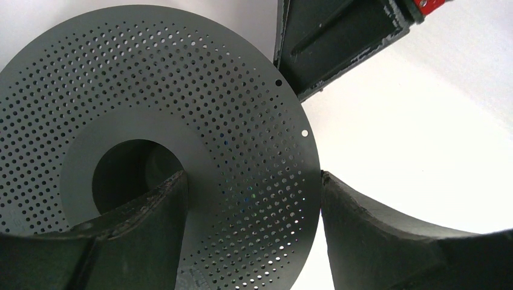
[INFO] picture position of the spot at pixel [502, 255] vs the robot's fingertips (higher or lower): lower
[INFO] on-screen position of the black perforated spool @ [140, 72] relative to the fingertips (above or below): above
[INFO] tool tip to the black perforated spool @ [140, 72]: 8 centimeters
